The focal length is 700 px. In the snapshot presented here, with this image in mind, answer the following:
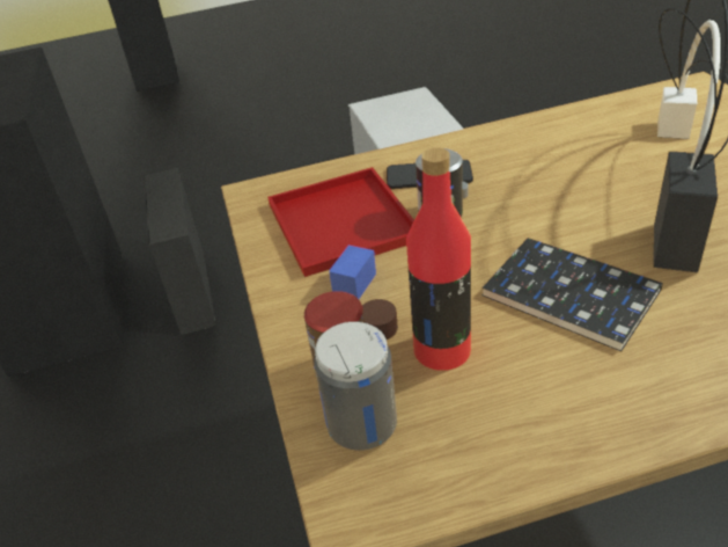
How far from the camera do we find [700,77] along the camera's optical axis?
1.468 m

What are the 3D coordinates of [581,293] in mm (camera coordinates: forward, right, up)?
(980, 301, -28)

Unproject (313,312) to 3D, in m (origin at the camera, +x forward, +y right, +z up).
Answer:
(0.860, -0.063, -0.048)

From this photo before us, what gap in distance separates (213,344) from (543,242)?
4.893ft

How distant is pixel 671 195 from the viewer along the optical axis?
0.947 metres

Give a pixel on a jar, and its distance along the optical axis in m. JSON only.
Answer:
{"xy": [355, 385], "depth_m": 0.755}

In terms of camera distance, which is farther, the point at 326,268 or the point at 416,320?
the point at 326,268

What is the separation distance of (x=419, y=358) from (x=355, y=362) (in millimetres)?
188

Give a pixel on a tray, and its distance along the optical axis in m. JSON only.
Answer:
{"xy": [340, 219], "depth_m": 1.191}

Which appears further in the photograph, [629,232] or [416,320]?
[629,232]

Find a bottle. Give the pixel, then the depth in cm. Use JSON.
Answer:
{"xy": [439, 271], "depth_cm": 80.8}

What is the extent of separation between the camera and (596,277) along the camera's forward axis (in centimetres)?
100.3

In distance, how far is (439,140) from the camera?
137.0cm

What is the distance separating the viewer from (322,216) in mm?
1204

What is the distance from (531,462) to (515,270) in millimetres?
318

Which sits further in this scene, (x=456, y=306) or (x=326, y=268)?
(x=326, y=268)

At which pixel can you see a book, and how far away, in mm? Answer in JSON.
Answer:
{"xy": [574, 292], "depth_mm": 983}

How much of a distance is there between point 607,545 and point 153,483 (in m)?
1.177

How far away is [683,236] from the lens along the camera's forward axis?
3.221 ft

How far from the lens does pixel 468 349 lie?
3.006 ft

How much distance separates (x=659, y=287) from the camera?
97.6 centimetres
